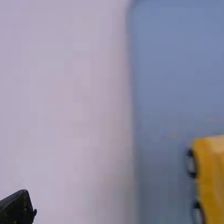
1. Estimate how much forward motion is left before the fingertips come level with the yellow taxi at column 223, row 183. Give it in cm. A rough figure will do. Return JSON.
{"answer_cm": 6}
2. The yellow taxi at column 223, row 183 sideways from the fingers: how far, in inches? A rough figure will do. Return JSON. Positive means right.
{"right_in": 3}
